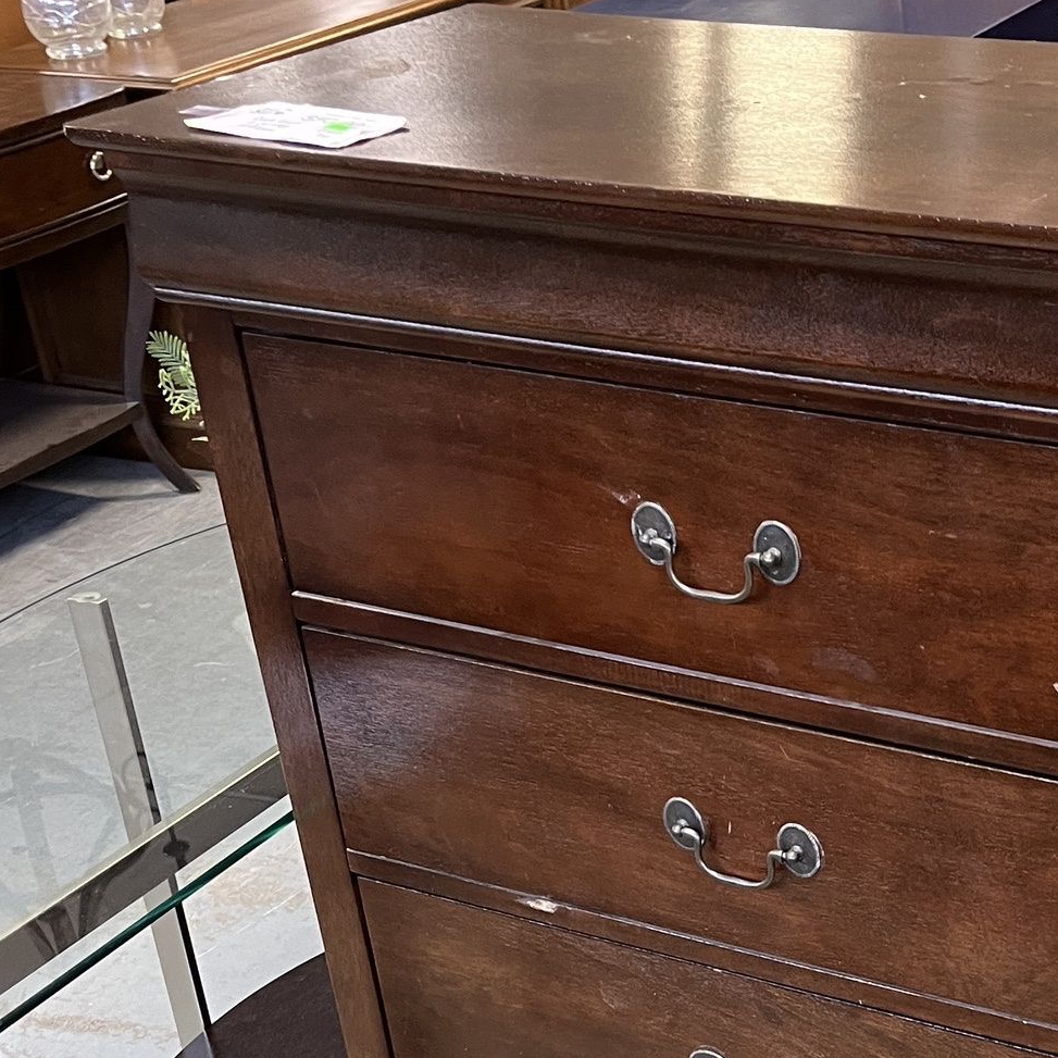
[request] I'm curious how long the white price tag at pixel (294, 124) is. Measure in m. Reply in plain English.
[reply] 0.14 m or so.
[request] what depth is the white price tag at pixel (294, 124) at
Measure in m. Reply in plain English.
[reply] The white price tag at pixel (294, 124) sits about 1.88 m away.
